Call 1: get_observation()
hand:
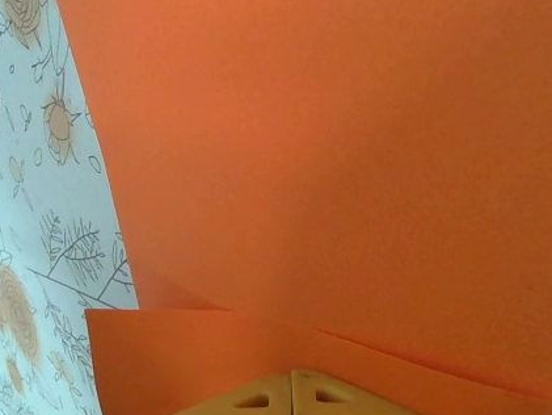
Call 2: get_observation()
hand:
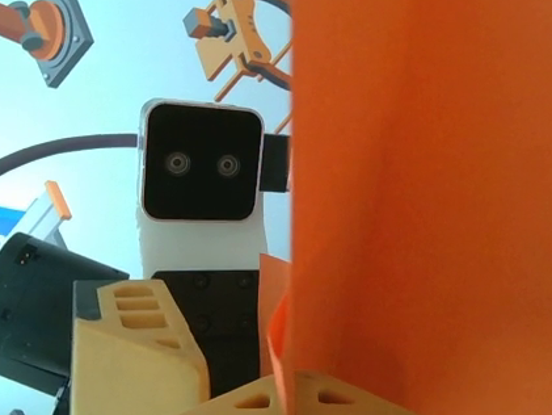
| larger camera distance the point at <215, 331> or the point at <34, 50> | The point at <34, 50> |
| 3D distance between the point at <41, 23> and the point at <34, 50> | 2.9 centimeters |
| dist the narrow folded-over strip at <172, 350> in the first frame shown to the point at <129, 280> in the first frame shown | 3.0 centimeters |
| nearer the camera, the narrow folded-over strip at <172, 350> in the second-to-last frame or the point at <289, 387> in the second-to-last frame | The point at <289, 387> in the second-to-last frame |
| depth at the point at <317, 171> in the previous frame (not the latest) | 7.7 centimeters |
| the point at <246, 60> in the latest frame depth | 61.3 centimeters |
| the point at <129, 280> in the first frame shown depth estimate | 13.6 centimeters |
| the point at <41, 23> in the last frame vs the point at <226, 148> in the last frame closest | The point at <226, 148> in the last frame |
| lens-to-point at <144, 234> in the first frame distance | 12.1 centimeters |
